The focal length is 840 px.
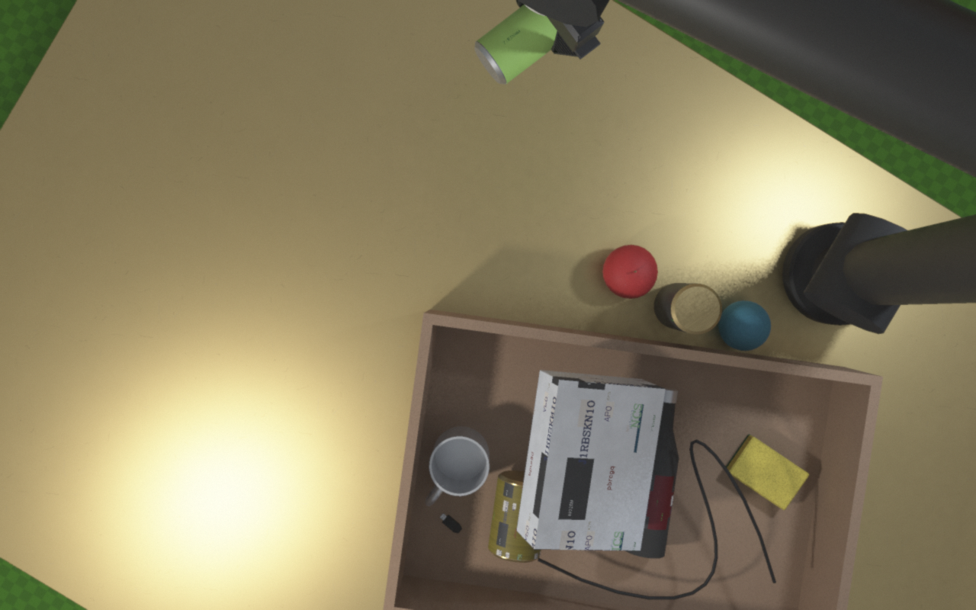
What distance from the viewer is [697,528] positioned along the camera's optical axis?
120.7cm

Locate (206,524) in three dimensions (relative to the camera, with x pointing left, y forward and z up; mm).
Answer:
(408, 1210, -317)

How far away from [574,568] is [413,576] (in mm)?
233

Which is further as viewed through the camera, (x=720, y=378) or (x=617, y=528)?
(x=720, y=378)

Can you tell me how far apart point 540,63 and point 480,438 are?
0.537 meters

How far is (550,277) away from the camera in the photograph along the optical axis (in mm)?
1198

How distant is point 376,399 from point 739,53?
2.593 ft

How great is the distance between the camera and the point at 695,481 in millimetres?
1205

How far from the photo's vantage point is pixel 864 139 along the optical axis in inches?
71.85

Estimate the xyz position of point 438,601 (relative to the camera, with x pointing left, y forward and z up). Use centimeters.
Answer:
(6.6, 113.0, -40.1)

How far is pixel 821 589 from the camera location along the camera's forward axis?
1.144m

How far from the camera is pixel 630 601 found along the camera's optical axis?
3.972 feet

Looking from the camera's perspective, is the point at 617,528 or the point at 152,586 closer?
the point at 617,528

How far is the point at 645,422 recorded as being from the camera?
105.1cm

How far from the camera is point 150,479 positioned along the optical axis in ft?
3.964

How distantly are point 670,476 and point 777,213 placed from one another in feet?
1.320

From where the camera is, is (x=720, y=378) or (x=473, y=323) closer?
(x=473, y=323)
